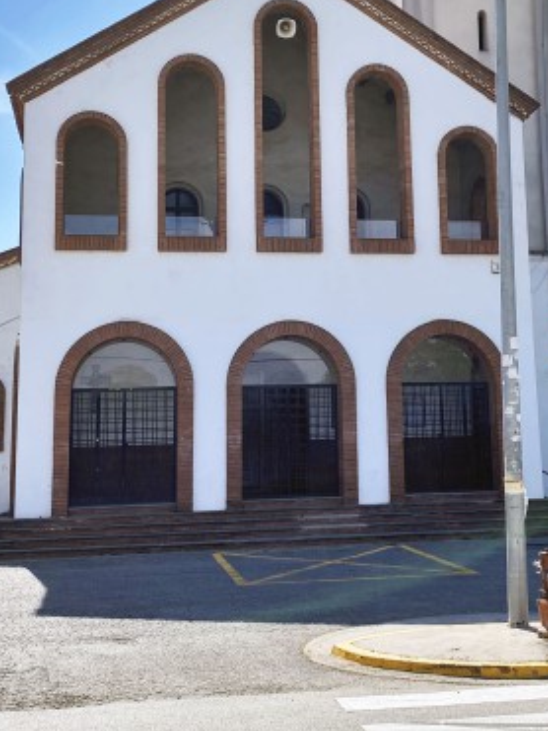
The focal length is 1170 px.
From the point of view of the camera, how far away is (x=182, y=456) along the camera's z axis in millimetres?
22108

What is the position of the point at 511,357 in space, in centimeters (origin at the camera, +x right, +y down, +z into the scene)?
(228, -7, 1117)

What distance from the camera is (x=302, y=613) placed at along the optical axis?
42.8ft

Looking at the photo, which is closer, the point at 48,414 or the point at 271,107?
the point at 48,414

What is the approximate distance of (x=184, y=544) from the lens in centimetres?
2042

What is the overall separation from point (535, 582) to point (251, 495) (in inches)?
351

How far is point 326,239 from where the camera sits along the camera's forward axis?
23.0 metres

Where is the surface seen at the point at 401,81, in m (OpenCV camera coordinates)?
(2.60, -5.84, 23.67)

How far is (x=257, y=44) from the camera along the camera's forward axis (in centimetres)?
2305

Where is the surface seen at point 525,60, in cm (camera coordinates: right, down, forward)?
(612, -745, 2777)

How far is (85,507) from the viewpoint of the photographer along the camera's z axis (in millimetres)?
22377

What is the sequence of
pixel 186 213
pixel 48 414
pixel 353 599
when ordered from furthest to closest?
pixel 186 213
pixel 48 414
pixel 353 599

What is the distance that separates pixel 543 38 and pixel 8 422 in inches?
603

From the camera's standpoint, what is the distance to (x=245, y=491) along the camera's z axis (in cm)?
2332

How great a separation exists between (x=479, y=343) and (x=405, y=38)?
6515mm

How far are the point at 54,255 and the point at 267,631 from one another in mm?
11772

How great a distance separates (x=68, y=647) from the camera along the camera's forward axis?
1146 cm

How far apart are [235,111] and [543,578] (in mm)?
14440

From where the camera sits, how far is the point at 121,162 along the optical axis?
22.5 meters

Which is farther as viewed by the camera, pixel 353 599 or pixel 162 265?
pixel 162 265

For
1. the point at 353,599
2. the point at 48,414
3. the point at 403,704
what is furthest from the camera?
the point at 48,414

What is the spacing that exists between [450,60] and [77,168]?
329 inches

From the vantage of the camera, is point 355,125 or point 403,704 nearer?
point 403,704
